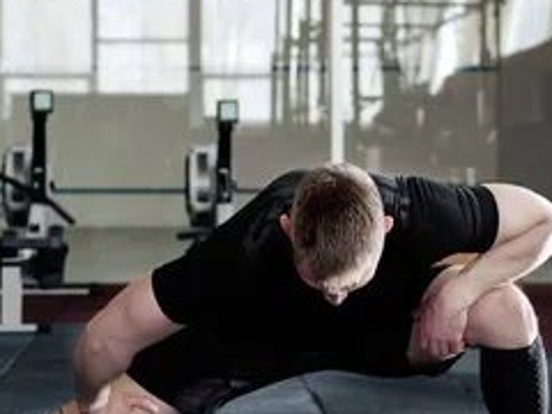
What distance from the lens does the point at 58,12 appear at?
802cm

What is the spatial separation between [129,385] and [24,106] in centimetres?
595

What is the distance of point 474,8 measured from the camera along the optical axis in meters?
8.40

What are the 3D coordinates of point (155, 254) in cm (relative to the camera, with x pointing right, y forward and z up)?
(-80, 810, -31)

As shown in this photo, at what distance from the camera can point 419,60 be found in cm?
821

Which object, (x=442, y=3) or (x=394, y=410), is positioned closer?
(x=394, y=410)

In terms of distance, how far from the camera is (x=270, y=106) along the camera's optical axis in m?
8.12

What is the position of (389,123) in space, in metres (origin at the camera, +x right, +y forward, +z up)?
(0.74, 8.08, 0.55)

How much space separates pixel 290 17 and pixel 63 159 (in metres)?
1.77

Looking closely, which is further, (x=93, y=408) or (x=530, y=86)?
(x=530, y=86)

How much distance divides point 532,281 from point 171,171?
8.06 ft

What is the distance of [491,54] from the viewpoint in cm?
844

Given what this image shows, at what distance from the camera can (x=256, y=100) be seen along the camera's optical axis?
26.7 feet

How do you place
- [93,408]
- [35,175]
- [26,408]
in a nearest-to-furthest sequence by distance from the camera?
1. [93,408]
2. [26,408]
3. [35,175]

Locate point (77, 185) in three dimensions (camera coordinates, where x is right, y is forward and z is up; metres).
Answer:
(-1.30, 8.01, 0.14)

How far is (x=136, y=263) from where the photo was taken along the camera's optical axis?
8.01 m

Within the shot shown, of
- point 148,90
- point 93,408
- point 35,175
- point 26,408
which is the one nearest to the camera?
point 93,408

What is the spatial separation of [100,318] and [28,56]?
244 inches

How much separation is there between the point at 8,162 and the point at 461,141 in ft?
10.0

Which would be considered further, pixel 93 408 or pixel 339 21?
pixel 339 21

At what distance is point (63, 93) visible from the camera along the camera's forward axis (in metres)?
8.00

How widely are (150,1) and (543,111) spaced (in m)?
2.74

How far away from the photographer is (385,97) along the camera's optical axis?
8.07m
